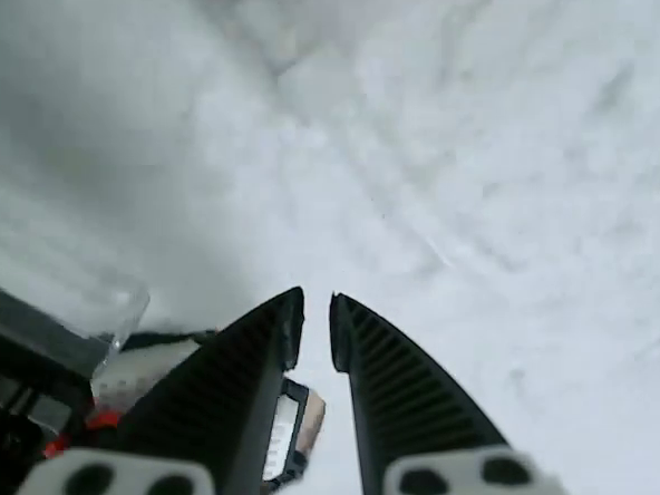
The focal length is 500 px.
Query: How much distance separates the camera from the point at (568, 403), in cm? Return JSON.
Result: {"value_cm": 22.5}
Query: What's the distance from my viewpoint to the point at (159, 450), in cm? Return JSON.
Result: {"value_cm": 8.4}
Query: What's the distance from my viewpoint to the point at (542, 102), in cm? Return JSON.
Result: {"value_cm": 15.7}
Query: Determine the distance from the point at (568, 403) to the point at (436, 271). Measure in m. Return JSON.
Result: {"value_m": 0.092}
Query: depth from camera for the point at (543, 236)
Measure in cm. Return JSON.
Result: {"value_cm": 18.2}
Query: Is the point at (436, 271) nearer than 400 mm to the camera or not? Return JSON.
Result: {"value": true}
